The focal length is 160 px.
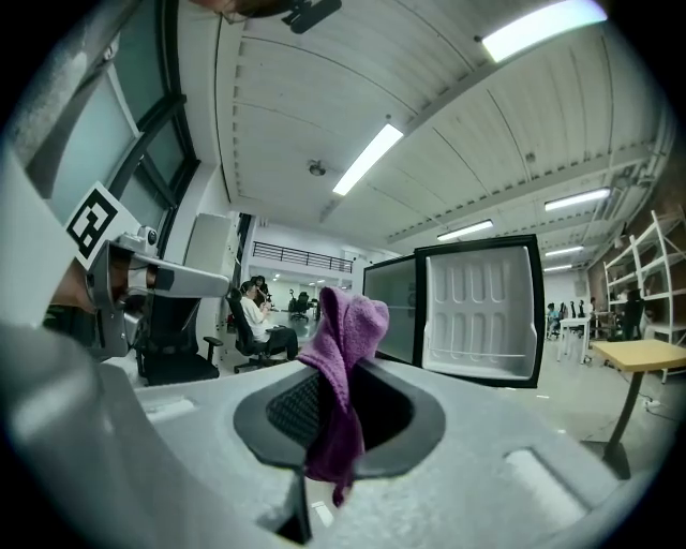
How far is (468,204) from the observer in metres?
2.367

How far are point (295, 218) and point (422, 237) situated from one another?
9.805 ft

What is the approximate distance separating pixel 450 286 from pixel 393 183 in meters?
2.356

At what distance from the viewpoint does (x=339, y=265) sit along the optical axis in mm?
4661

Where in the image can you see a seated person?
[264, 321]

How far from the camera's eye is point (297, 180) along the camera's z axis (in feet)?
7.650

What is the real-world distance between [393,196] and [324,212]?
1.429 metres

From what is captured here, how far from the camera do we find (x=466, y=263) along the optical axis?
444 millimetres

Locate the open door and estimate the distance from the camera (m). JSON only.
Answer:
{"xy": [478, 314], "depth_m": 0.397}

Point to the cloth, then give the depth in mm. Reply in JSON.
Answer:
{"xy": [346, 369], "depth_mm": 88}

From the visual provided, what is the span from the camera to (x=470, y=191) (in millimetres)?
2055

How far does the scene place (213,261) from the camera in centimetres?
146.9

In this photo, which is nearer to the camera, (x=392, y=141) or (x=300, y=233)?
(x=392, y=141)

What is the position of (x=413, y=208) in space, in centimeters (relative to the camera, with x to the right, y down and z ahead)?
(133.3, -130.5, 282.5)

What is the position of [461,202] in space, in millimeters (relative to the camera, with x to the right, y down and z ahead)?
(2099, -1328, 2358)

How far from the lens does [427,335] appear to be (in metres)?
0.471

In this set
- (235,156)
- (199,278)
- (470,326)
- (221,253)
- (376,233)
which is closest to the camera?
(199,278)

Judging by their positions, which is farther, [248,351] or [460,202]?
[460,202]

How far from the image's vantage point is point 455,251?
47.0cm

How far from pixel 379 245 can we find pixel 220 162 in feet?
12.480
